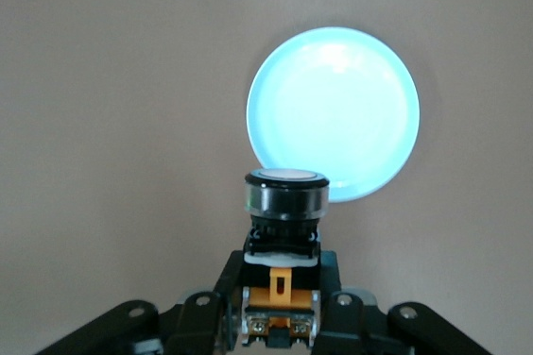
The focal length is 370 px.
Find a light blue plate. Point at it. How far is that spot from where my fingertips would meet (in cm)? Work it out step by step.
Where the fingertips would meet: pixel (282, 284), depth ≈ 16.4 cm
Light blue plate: pixel (335, 109), depth ≈ 40.6 cm
Ahead = object depth - fingertip depth = 40.6 - 16.4 = 24.2 cm
Right of the fingertips ≈ 4.3 cm
Down from the fingertips ≈ -10.4 cm
Distance = √(ahead² + right² + down²) = √(24.2² + 4.3² + (-10.4)²) = 26.7 cm
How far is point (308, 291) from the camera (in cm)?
14.1
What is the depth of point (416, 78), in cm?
40.3
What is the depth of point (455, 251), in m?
0.429
